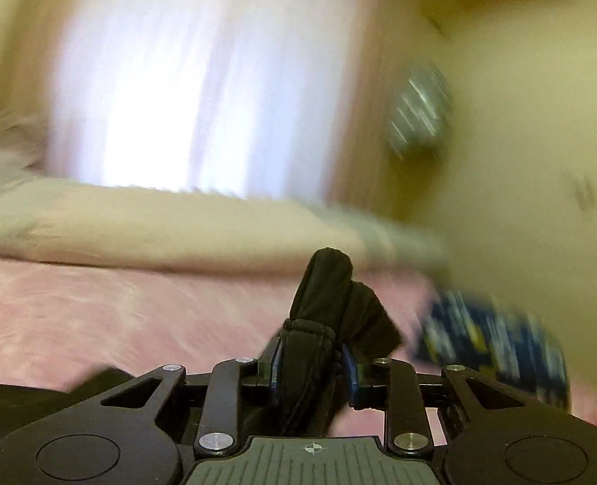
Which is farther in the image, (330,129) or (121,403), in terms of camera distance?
(330,129)

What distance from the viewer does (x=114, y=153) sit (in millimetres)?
1652

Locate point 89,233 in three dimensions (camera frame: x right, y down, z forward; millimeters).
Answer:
(-468, -28, 628)

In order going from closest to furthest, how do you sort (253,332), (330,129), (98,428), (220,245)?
(98,428)
(253,332)
(220,245)
(330,129)

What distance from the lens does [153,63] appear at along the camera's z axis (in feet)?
5.144

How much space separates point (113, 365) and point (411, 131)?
196.4cm

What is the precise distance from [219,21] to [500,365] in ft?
6.824

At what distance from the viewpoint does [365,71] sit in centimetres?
192.9

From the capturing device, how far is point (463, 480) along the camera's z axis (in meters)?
0.037

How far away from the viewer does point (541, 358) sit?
15.42 inches

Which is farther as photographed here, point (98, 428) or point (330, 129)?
point (330, 129)

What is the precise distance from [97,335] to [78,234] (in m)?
0.313

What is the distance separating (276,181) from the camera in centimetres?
199.0

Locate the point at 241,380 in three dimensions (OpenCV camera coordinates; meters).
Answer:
(-0.016, 0.038, 0.085)

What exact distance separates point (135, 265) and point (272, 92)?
1522 millimetres

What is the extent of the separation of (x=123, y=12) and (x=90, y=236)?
5.499 ft

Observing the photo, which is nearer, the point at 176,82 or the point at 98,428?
the point at 98,428

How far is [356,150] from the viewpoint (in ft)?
6.863

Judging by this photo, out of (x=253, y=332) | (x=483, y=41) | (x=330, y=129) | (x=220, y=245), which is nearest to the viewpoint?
(x=253, y=332)

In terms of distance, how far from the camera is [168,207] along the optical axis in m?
0.847

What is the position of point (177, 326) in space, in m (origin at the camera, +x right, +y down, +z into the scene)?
(-0.197, 0.134, 0.496)

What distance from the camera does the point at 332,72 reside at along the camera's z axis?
188.0 centimetres

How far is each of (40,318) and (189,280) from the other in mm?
329
